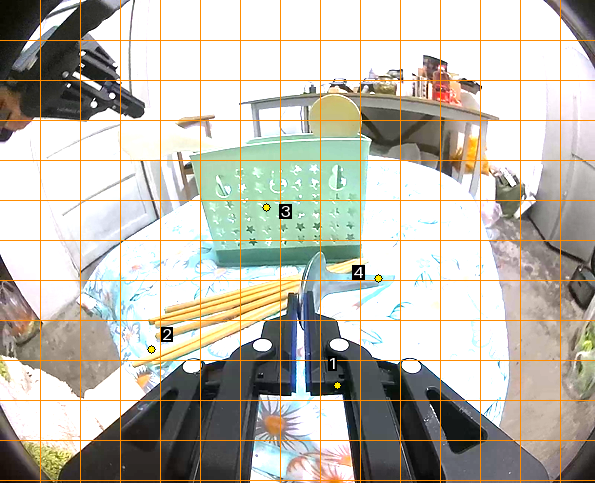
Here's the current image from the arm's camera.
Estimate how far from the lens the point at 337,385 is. 6.4 centimeters
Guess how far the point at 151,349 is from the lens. 17.3 centimeters
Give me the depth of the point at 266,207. 23.9 centimeters
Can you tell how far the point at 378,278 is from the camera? 21.5 centimeters
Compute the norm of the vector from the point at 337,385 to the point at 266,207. 20.2 centimeters
